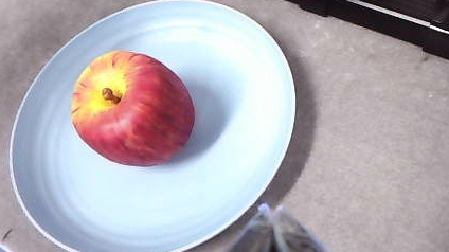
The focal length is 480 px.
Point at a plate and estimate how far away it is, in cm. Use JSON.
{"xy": [232, 111], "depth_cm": 34.0}
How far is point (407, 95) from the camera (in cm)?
32.9
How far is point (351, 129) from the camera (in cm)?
32.4
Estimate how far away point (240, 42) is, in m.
0.355
